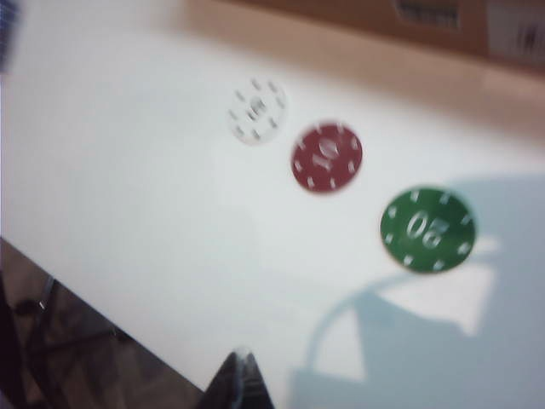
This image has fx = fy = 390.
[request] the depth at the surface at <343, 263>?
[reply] 7.5 in
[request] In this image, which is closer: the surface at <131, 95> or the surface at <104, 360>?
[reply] The surface at <131, 95>
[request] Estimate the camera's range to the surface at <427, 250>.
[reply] 6.8 in
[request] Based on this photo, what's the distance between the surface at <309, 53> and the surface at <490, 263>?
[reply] 5.7 in
